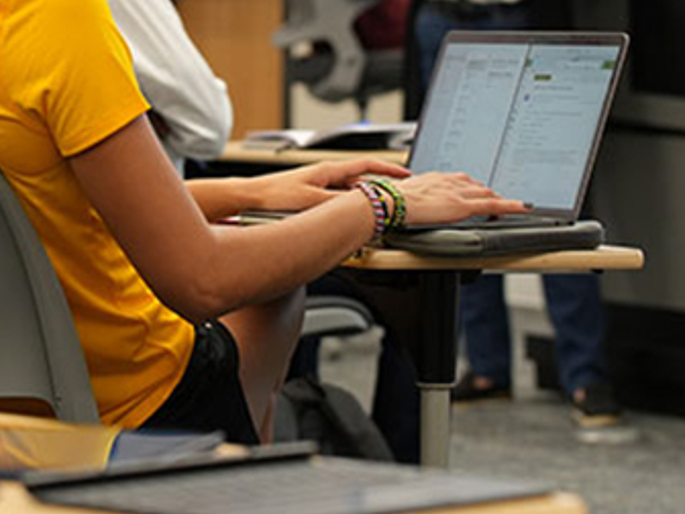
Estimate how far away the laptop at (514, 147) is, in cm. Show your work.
Edge pixels: (387, 238), (603, 238)
True size: about 25.4 cm
Size in the image = 603 - 387 = 216 px
Focal length: about 2110 px
Distance from the camera = focal length * true size / size in the image = 2110 * 25.4 / 216 = 248.1 cm
